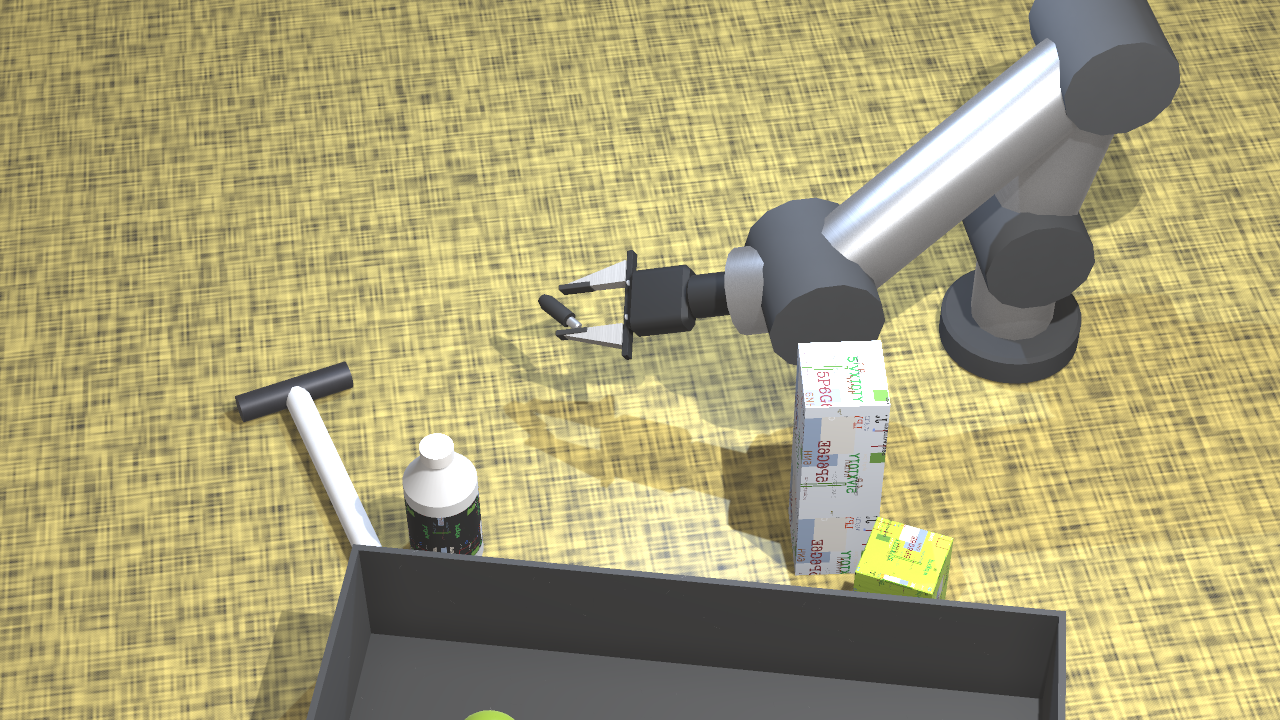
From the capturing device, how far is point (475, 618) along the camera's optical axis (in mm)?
2078

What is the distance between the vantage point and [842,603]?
1998mm

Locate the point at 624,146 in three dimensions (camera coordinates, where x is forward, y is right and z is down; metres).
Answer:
(2.557, -0.017, -0.228)

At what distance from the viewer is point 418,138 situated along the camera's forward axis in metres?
2.568

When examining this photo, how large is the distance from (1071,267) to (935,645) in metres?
0.410

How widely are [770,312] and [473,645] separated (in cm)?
39.1

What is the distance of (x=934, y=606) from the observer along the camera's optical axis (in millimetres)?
1986

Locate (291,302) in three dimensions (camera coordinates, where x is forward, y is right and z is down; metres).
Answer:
(2.401, -0.349, -0.058)

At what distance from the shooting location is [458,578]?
204.0 centimetres

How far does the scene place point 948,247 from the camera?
8.027 ft

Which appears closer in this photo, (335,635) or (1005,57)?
(335,635)

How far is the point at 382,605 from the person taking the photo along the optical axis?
2.082 metres

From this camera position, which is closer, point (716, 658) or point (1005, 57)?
point (716, 658)

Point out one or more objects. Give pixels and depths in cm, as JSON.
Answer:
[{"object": "plug", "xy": [558, 311], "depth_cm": 222.4}, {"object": "hammer", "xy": [316, 438], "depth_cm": 224.2}]

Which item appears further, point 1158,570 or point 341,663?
point 1158,570

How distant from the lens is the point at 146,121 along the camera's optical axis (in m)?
2.591

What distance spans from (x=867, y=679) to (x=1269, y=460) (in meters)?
0.468

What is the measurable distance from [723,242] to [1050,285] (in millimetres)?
373
